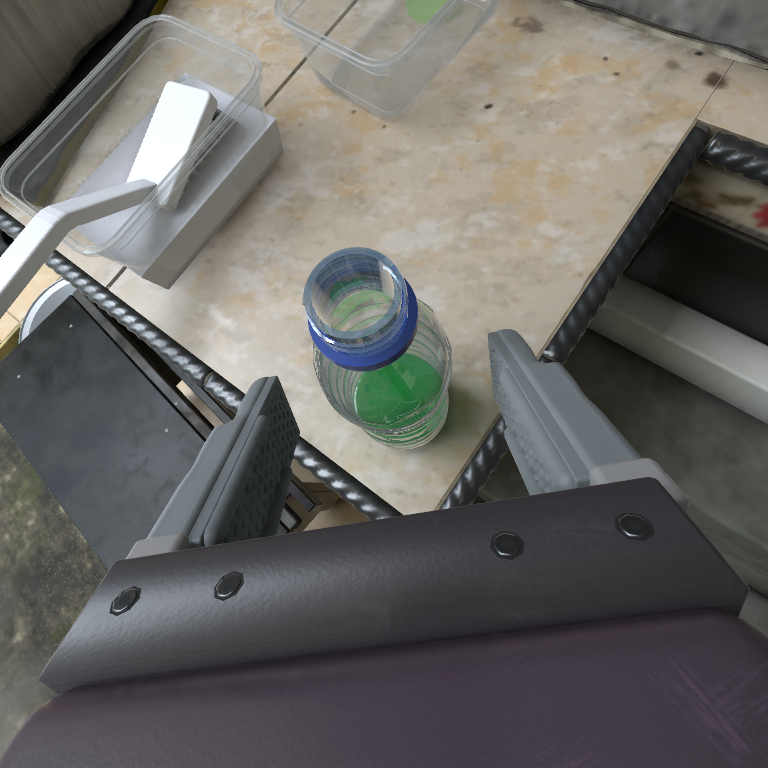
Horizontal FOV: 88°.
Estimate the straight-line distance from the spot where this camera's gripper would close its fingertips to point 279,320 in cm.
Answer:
15.6

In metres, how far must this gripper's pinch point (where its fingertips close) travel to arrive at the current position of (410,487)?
0.108

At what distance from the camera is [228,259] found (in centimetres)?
30.0

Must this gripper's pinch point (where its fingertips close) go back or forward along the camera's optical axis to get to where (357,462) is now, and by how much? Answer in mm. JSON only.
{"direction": "forward", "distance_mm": 95}

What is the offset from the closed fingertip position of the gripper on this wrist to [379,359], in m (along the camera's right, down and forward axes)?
(-0.003, -0.007, -0.043)

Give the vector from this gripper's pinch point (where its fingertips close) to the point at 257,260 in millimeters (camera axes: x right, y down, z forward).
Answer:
(-96, -93, 143)

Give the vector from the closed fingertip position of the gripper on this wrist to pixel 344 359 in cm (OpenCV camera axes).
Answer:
(-1.2, -0.8, -4.2)

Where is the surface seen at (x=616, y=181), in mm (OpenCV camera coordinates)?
(160, -140, 273)

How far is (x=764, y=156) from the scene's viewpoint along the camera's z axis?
10.40 inches

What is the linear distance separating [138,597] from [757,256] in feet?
1.513

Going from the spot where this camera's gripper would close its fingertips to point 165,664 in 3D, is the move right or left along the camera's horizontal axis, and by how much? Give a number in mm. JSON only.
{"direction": "left", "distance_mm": 31}

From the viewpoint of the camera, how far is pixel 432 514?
0.065m

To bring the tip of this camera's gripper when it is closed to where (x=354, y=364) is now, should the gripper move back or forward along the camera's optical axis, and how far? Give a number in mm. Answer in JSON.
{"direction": "back", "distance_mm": 43}

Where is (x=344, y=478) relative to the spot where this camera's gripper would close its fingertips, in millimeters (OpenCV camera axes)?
(-26, 59, 95)

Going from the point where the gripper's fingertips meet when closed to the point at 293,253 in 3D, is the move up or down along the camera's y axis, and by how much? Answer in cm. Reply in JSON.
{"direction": "up", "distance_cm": 9.7}

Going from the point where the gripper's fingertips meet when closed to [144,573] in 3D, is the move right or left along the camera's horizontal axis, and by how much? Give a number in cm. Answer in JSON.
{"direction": "left", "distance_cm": 4.2}

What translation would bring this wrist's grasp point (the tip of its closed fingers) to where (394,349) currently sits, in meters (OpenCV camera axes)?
(0.002, -0.010, -0.043)

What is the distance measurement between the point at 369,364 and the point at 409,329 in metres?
0.015

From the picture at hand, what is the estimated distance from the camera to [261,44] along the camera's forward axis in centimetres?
35.3

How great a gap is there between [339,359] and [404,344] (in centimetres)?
1.9
